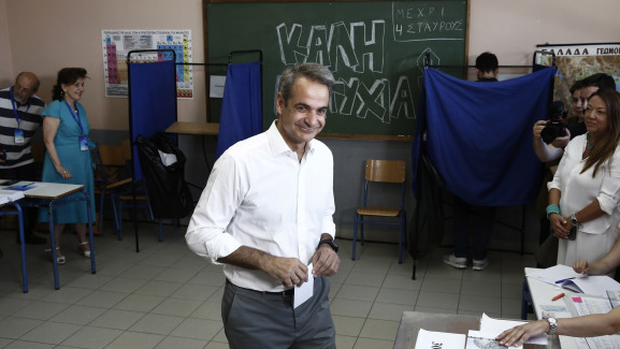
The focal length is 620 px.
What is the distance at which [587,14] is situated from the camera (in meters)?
4.72

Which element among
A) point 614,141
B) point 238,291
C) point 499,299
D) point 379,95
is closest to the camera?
point 238,291

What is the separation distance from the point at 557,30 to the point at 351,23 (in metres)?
1.62

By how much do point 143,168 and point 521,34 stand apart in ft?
10.6

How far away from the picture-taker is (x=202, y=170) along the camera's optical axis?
587 centimetres

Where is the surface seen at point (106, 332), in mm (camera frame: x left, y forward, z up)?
(1233, 3798, -959)

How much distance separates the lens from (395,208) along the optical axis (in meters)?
5.23

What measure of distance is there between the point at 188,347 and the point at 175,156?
214 cm

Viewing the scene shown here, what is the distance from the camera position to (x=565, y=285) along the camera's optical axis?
2571 millimetres

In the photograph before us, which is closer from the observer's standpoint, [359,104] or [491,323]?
[491,323]

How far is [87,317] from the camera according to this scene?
401 cm

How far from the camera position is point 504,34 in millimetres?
4885

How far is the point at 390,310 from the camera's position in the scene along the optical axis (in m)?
4.09

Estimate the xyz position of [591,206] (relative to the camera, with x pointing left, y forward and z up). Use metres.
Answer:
(-1.42, 3.11, -0.16)

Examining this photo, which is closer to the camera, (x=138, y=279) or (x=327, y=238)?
(x=327, y=238)

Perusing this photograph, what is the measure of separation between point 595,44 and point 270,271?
12.6 feet

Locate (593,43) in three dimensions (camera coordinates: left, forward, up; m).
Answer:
(-2.16, 4.72, 1.00)

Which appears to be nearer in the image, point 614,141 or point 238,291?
point 238,291

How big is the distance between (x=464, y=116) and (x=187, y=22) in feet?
8.76

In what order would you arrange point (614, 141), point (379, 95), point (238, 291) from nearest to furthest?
point (238, 291), point (614, 141), point (379, 95)

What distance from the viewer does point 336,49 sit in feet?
17.3

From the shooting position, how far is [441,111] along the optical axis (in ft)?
14.8

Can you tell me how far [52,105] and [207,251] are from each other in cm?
348
